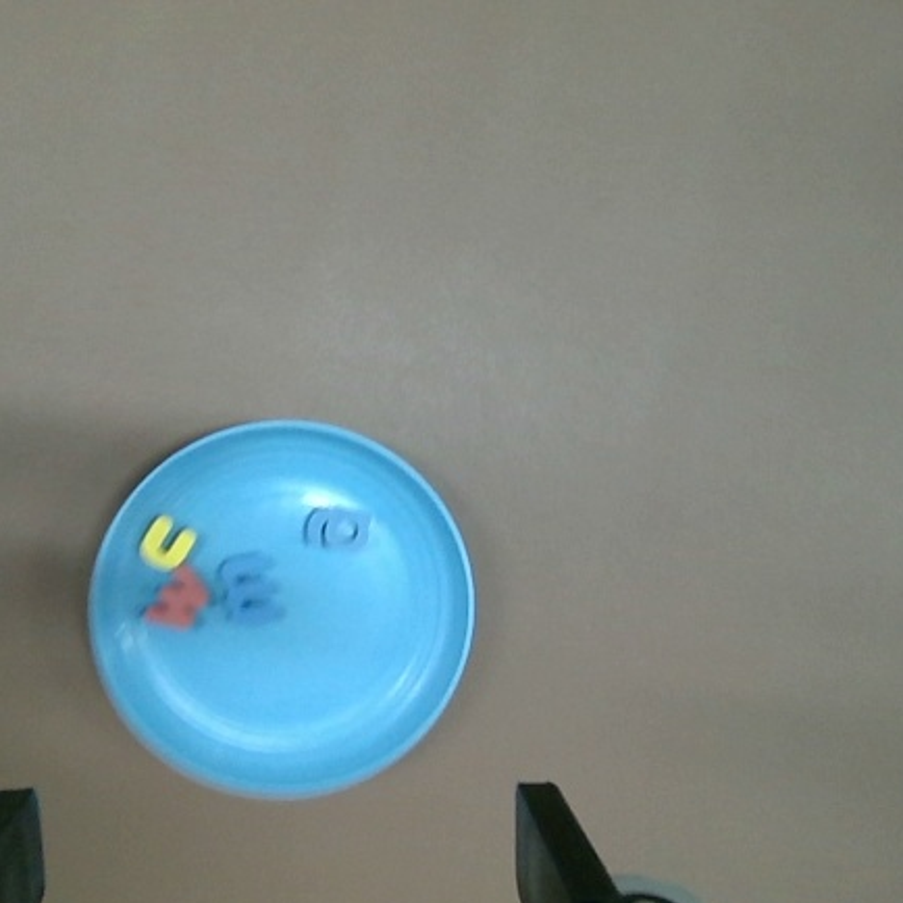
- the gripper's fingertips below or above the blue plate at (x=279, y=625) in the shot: below
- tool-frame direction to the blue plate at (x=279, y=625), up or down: down
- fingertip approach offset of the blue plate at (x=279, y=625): 0.269m
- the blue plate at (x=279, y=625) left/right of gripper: left
